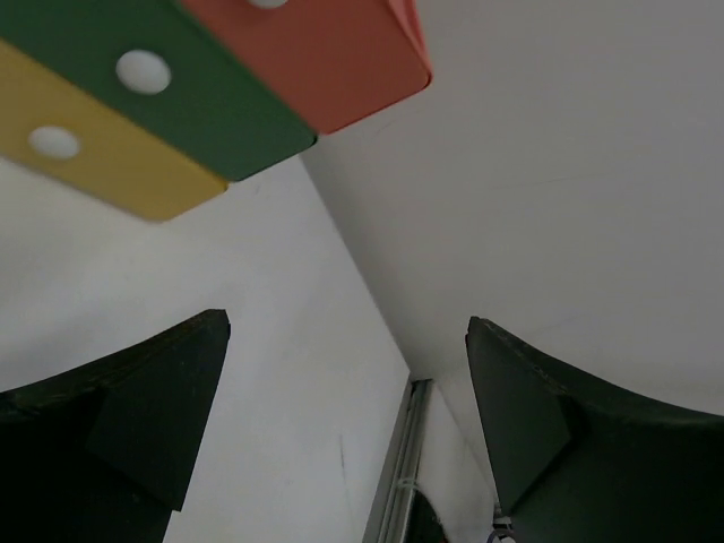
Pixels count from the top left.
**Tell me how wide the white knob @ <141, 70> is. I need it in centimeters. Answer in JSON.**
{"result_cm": 2.3}

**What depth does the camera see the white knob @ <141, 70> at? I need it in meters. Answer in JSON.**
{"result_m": 0.199}

